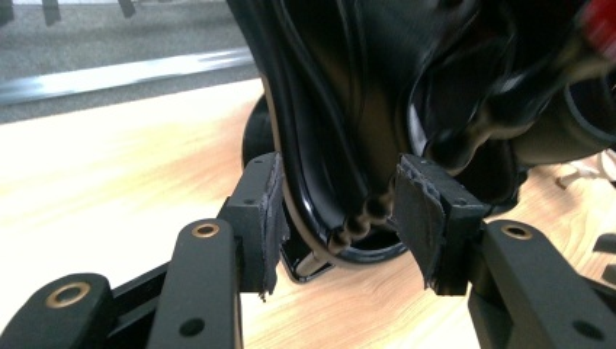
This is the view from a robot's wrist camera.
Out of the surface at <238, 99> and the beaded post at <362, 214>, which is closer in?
beaded post at <362, 214>
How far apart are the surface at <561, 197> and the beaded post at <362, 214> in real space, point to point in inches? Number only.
17.8
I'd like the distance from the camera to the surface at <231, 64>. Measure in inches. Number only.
49.9
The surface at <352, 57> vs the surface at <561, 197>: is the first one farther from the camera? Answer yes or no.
no
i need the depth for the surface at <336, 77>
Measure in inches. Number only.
7.3
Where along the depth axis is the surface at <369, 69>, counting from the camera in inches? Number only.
6.6
